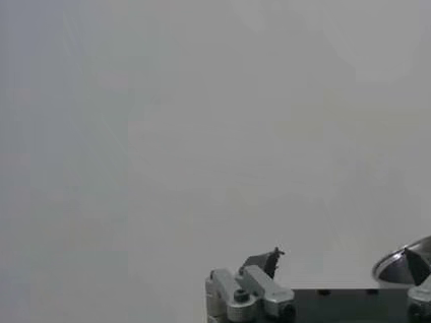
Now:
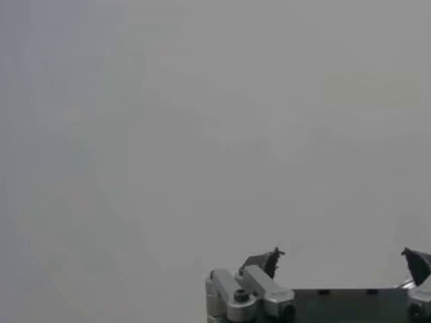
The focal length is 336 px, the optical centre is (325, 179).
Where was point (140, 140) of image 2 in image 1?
[138, 115]
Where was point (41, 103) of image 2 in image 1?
[35, 77]
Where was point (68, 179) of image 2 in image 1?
[67, 154]
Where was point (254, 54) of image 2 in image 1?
[250, 27]
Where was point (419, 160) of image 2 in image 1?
[414, 134]
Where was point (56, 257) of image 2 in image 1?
[58, 231]
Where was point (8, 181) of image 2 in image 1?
[6, 156]
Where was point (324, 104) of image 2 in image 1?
[320, 77]
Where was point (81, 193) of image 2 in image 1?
[81, 168]
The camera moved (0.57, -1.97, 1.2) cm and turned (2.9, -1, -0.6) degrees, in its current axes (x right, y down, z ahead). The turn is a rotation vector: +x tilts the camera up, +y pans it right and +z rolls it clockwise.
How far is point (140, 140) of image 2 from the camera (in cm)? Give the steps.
In image 1: (138, 115)
Lens distortion: small
With the camera's turn undone = (138, 115) rotated by (-2.9, 1, 0.6) degrees = (148, 131)
Shift in y = 131 - 140 = -9 px, too small to triangulate
Depth by eye: about 62.2 cm
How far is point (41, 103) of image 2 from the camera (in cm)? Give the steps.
In image 1: (35, 77)
Lens distortion: small
With the camera's turn undone = (35, 77) rotated by (-2.9, 1, 0.6) degrees = (50, 94)
Shift in x = 50 - 41 = 9 px, too small to triangulate
Depth by eye: about 60.0 cm
